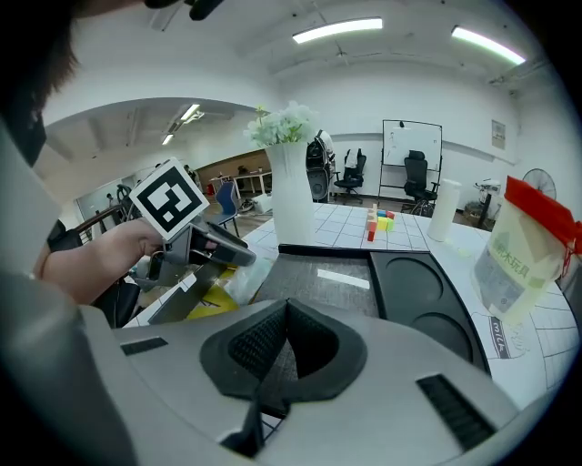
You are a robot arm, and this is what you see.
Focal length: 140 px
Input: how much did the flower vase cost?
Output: Can't tell the vase's price from a photo.
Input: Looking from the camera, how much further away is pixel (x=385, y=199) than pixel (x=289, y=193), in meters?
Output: 2.5 m
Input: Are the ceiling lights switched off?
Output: No, they're on.
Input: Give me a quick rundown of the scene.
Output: A gripper is working over a white table with grid lines, and a hand at the left is holding a device with a square black-and-white marker. On the table are a dark tray, a vase of pale flowers, some colourful blocks, a white cylinder and a pale bag with a red top. Behind it is a white room with office chairs, a whiteboard and a fan.
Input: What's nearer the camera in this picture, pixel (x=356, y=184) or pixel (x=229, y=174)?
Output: pixel (x=356, y=184)
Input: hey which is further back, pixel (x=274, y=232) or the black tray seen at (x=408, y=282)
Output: pixel (x=274, y=232)
